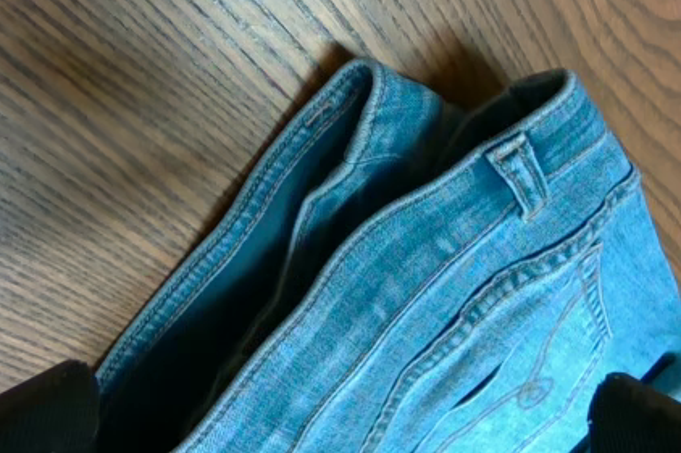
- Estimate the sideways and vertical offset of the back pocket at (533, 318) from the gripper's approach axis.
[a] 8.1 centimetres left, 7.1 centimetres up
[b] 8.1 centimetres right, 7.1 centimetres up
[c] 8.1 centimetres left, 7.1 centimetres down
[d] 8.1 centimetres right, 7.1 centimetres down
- d
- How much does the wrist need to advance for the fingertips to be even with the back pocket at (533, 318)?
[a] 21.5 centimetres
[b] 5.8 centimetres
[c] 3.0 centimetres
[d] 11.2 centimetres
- d
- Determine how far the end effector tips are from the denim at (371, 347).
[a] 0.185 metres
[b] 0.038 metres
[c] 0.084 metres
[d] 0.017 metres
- c
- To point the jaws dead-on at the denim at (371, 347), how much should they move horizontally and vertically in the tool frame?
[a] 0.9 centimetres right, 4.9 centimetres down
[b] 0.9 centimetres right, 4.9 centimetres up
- a
